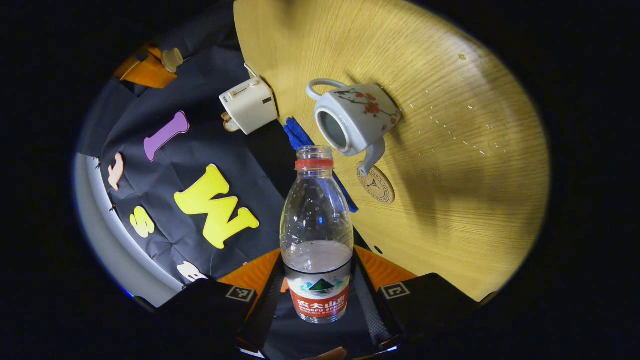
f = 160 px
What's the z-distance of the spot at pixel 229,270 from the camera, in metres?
0.588 m.
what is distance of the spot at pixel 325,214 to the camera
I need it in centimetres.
10.0 cm.
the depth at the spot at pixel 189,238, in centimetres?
53.3 cm.
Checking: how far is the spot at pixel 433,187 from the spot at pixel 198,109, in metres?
0.808 m.
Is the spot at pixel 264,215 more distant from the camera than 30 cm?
Yes.
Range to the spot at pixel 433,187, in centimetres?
13.3 cm.
